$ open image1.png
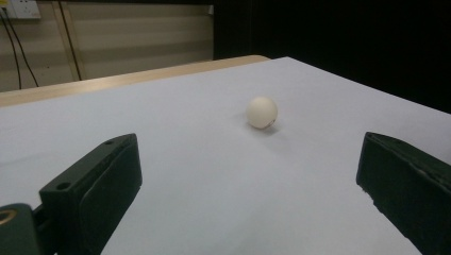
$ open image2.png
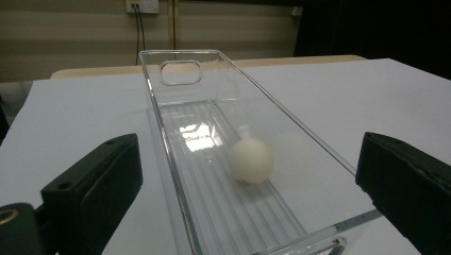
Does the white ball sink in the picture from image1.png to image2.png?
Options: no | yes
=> yes
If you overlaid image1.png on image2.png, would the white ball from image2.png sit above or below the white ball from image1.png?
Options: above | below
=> below
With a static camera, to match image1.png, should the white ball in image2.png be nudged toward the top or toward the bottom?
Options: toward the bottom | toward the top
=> toward the top
